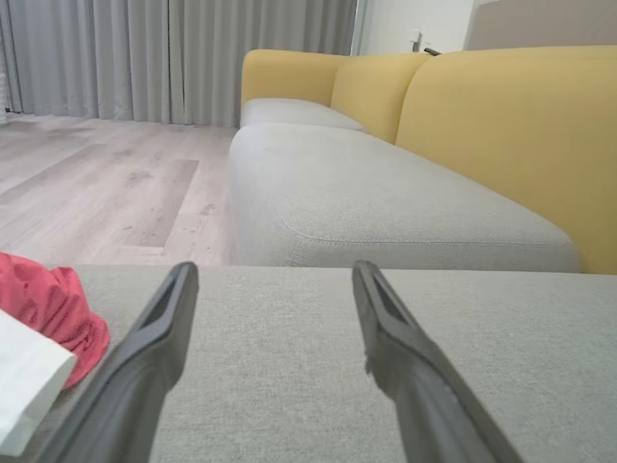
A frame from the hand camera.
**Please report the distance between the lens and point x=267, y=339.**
Approximately 276 millimetres

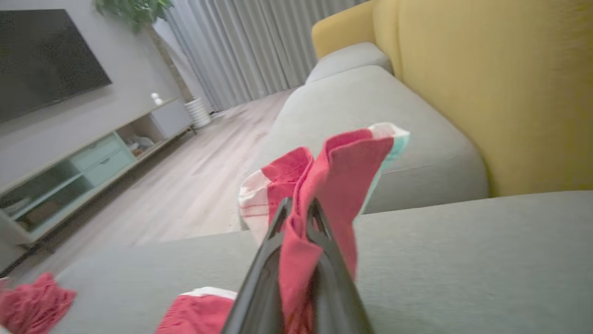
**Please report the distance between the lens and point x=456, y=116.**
Approximately 571 millimetres

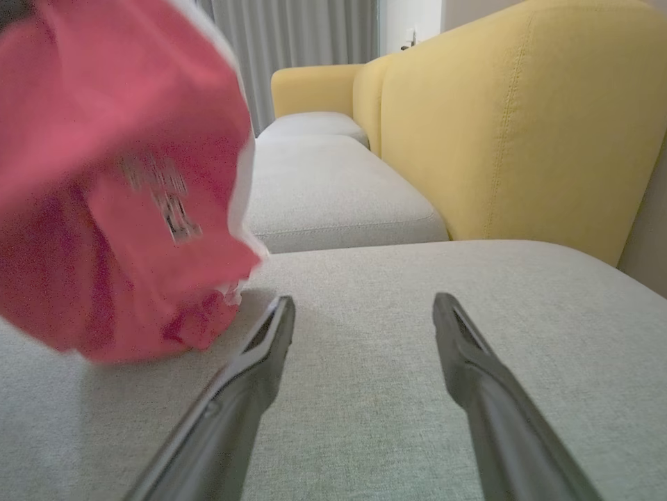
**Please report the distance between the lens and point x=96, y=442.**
Approximately 197 millimetres

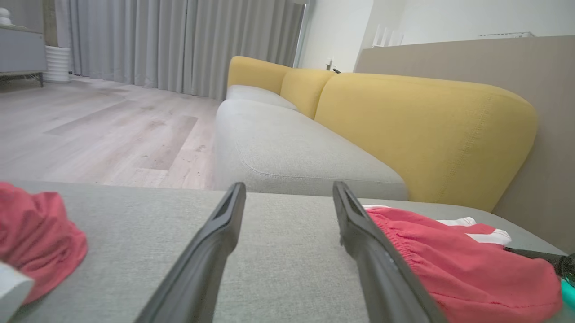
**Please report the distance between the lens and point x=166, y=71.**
Approximately 3033 millimetres

